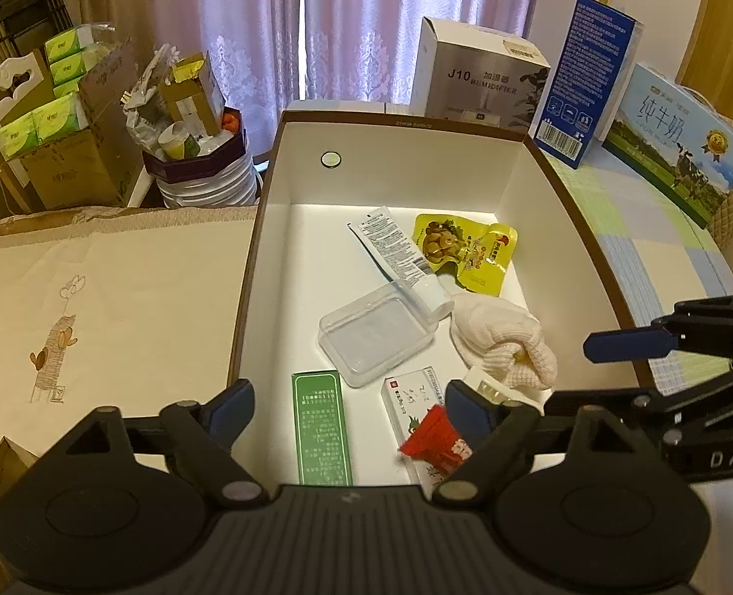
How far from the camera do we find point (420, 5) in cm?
101.6

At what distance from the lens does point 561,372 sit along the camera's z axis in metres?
0.276

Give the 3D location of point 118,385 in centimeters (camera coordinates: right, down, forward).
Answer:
(-42.3, 15.2, 51.7)

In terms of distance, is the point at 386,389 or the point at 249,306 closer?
the point at 249,306

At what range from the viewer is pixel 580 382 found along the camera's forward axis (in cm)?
24.9

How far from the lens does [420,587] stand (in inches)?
1.54

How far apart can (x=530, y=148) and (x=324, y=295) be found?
0.806ft

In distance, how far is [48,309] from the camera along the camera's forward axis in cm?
58.4

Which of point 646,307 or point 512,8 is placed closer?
point 646,307

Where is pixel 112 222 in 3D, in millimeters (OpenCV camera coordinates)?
(-613, -183, 731)

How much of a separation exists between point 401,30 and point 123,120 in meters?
1.009

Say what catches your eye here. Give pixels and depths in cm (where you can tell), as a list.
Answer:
- clear plastic case (376,335)
- cream cloth (88,303): 60.6 cm
- yellow snack pouch (464,249): 35.0 cm
- green carton (322,427): 20.5 cm
- blue carton (589,70): 38.4 cm
- red packet (434,440): 21.8 cm

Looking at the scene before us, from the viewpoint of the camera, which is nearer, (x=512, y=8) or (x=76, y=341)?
(x=76, y=341)

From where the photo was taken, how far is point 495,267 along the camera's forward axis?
0.350 meters

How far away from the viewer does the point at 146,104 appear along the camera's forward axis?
27.80 inches

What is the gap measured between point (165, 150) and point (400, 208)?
70.4 cm

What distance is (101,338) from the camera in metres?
0.565

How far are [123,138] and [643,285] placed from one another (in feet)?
3.829
